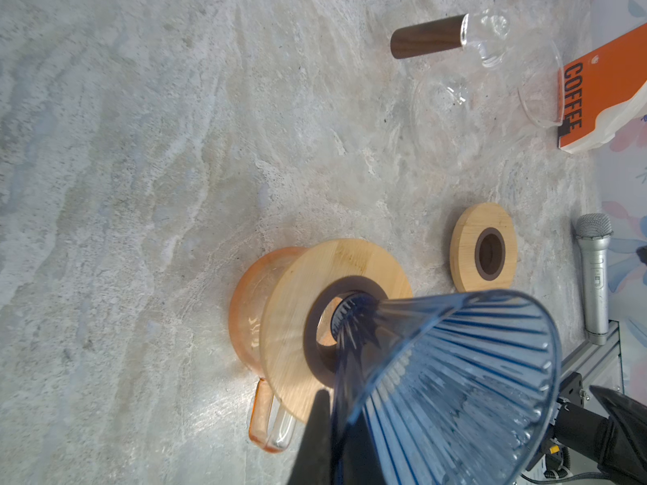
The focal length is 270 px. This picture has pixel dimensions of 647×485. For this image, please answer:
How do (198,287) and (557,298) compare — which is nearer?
(198,287)

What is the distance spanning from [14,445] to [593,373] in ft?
2.674

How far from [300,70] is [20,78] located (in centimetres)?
18.3

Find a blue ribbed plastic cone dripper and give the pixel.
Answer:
(448, 378)

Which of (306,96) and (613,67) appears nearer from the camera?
(306,96)

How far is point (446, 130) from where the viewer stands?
1.074 feet

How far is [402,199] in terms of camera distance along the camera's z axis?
29.8 cm

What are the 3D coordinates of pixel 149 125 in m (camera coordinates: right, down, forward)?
(-0.121, -0.076, 0.196)

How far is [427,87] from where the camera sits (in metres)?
0.313

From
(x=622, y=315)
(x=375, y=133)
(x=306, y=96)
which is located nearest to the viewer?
(x=306, y=96)

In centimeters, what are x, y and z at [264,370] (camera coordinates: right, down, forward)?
(-2.8, 5.8, 13.2)

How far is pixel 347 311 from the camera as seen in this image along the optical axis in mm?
154

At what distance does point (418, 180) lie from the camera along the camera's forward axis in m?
0.308

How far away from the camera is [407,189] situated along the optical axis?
0.301 meters

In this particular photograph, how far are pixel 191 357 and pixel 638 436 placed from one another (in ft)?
0.990

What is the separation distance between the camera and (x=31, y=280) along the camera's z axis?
0.560 feet

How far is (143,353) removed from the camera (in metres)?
0.195

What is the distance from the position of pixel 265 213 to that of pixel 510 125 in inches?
14.95
